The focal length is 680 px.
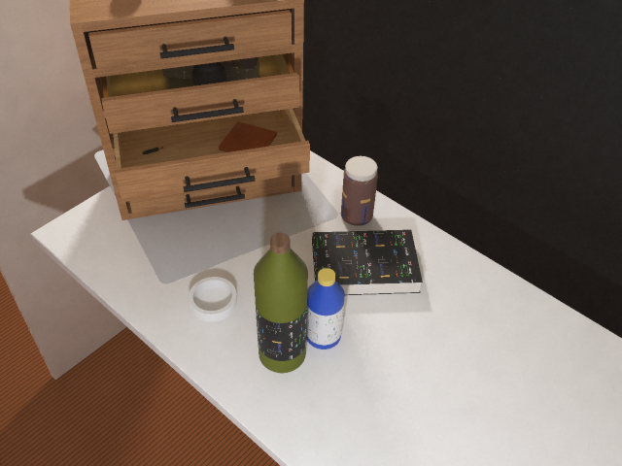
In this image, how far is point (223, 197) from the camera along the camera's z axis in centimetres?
146.2

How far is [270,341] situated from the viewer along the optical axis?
1.171 m

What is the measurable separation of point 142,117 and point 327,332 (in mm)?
510

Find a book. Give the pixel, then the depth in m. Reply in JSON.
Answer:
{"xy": [369, 260], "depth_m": 1.382}

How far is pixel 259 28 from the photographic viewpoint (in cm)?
122.7

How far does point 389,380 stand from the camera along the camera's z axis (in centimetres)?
123.4

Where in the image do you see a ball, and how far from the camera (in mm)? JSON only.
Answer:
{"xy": [208, 74], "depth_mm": 1267}

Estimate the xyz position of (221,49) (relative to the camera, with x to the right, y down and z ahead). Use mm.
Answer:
(-158, -323, 1198)

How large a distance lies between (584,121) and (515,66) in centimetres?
18.4

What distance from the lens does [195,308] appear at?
1.305m

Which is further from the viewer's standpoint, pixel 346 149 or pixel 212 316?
pixel 346 149

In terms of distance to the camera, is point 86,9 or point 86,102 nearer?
point 86,9

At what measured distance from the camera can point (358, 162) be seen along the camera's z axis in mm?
1414

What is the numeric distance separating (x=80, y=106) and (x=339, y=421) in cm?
109.9

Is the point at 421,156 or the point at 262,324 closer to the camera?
the point at 262,324

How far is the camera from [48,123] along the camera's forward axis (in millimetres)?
1725

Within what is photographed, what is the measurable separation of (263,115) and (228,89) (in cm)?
20.3

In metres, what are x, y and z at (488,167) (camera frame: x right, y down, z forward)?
(0.428, -0.158, 1.648)

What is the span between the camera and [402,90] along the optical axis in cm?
170.3

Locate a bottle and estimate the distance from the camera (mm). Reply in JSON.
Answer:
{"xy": [281, 306], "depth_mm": 1092}
